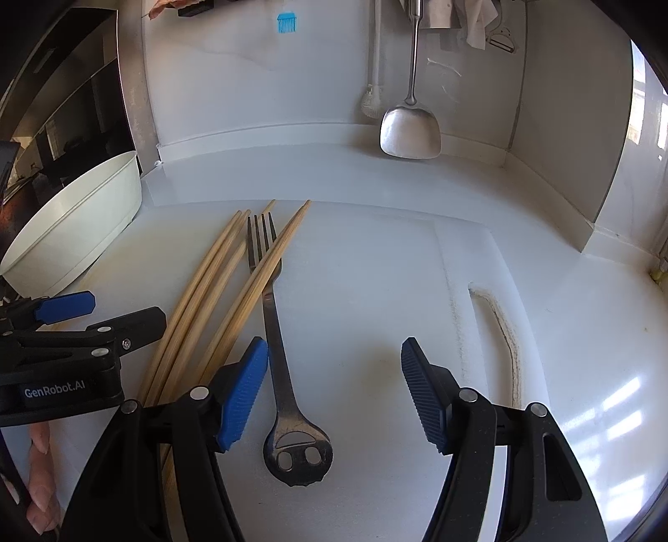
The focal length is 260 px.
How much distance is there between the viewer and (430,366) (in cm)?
8.9

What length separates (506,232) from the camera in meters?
0.23

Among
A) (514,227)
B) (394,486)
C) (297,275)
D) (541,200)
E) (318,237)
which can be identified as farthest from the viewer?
(541,200)

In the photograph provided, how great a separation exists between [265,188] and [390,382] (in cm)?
25.4

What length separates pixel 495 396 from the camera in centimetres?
10.8

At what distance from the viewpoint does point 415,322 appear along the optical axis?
0.462 ft

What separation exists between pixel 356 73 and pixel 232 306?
42.4 centimetres

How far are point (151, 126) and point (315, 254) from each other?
0.54 meters

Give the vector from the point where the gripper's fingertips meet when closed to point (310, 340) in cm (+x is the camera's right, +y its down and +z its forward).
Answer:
(-1.4, -0.7, 0.3)

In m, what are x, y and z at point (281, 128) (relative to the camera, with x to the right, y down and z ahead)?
(-0.099, -0.287, 0.399)

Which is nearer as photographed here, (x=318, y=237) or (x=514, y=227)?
(x=318, y=237)

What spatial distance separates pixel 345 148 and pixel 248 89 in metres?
0.22

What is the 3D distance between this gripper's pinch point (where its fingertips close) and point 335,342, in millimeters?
7

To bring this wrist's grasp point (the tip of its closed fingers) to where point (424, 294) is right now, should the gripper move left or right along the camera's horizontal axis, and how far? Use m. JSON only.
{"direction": "right", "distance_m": 0.054}

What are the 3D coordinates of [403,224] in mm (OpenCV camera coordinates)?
(57, -51, 208)

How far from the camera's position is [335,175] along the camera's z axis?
30.3cm

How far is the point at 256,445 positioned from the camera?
0.306 ft

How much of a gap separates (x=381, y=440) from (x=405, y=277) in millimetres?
103

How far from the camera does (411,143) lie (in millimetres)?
330

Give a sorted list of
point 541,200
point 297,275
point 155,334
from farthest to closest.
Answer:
point 541,200, point 297,275, point 155,334

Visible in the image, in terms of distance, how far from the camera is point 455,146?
0.39 m

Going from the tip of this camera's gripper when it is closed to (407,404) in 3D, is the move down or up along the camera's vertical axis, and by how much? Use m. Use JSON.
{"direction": "down", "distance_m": 0.020}

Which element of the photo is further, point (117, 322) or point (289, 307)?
point (289, 307)

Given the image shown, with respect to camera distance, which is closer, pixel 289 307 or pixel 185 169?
pixel 289 307

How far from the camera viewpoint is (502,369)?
11.8 cm

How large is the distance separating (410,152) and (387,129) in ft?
0.16

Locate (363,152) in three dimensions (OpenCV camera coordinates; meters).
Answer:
(0.045, -0.214, 0.374)
